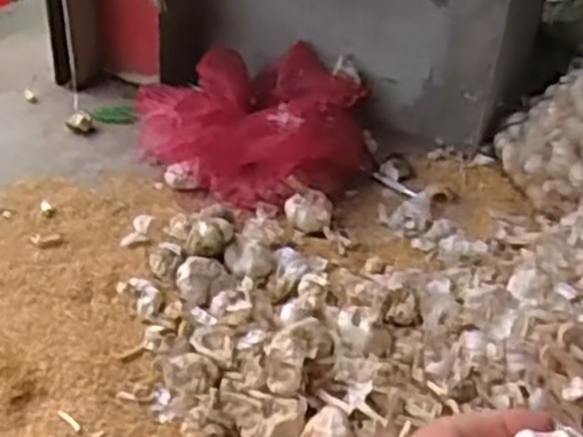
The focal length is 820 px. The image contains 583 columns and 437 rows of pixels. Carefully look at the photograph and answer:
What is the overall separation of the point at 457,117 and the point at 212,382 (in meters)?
0.72

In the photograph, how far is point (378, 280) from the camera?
3.812ft

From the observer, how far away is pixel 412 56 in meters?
1.44

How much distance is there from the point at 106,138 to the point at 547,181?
0.75 meters

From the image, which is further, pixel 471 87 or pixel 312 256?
pixel 471 87

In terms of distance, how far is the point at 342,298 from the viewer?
43.71 inches

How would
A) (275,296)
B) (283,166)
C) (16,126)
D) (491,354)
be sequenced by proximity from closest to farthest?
(491,354) → (275,296) → (283,166) → (16,126)

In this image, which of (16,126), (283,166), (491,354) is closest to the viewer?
(491,354)

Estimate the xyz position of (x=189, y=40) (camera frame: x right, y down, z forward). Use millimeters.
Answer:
(-198, -346, 1591)

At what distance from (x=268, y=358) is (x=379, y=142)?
2.225 ft

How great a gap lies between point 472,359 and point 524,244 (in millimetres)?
260

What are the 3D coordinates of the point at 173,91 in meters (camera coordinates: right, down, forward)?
(-0.202, -0.217, 1.402)

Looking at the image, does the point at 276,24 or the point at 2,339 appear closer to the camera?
the point at 2,339

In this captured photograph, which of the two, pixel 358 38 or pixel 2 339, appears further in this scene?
pixel 358 38

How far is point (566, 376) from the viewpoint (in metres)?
0.99

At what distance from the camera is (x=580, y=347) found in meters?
1.01

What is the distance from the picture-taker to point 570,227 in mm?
1193

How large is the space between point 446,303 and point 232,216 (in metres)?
0.34

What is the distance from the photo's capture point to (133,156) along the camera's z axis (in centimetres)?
141.3

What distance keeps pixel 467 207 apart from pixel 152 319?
58.4 centimetres

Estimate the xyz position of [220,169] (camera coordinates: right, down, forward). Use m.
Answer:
(-0.115, -0.079, 1.321)

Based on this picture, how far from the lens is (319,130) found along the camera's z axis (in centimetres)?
135.7

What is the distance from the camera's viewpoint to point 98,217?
4.146ft
